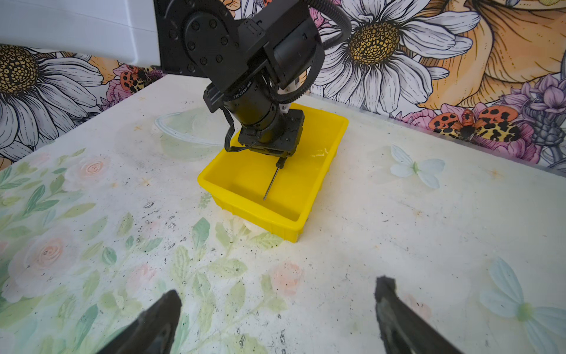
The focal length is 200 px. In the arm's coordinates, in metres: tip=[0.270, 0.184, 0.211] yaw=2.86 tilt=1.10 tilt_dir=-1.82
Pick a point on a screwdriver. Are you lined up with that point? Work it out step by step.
Screwdriver: pixel (280, 164)
Going straight down, the gripper lands at: (283, 326)
Offset right in the image ≈ 0.000 m
Offset up in the image ≈ 0.250 m
Image right, in the arm's axes = (cos(yaw), sin(yaw)) = (cos(2.86), sin(2.86)) = (-0.961, 0.278)
Image up, in the arm's axes = (-sin(yaw), cos(yaw)) = (-0.278, -0.961)
Move = offset right × image right + offset up × image up = 0.000 × (-0.961, 0.278) + 0.250 × (-0.278, -0.961) = (-0.070, -0.240) m
Goal = tip + move = (0.270, 0.184) + (-0.070, -0.240) = (0.200, -0.056) m
Distance to move = √((-0.070)² + (-0.240)²) = 0.250 m
Lined up (within 0.02 m)? 0.250 ≥ 0.02, so no
